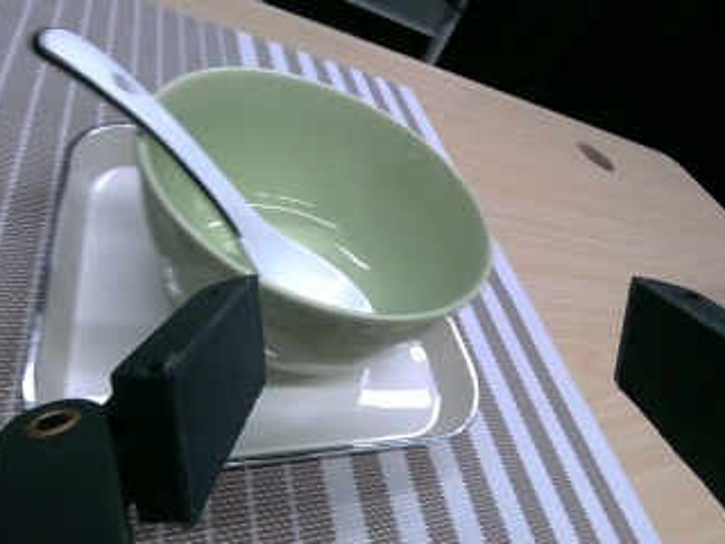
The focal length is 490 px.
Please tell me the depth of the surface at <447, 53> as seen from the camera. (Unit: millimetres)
2448 mm
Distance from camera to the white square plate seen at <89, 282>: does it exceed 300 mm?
nope
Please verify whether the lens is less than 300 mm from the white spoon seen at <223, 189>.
yep
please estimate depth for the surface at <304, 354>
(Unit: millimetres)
149 mm
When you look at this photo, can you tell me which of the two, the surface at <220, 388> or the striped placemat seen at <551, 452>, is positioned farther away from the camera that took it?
the striped placemat seen at <551, 452>
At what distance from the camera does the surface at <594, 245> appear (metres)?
0.379 m
